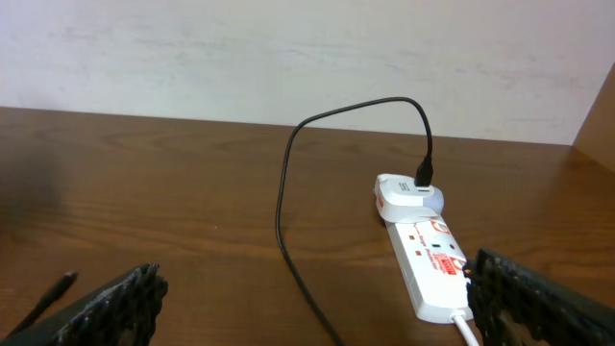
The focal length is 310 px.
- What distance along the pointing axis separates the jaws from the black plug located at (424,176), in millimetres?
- 235 mm along the approach axis.
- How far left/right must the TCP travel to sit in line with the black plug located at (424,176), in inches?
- Estimate: 5.1 in right.
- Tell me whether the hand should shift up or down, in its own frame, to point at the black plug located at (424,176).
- It's down.
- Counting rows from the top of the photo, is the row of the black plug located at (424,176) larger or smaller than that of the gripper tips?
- The row number is smaller for the black plug located at (424,176).
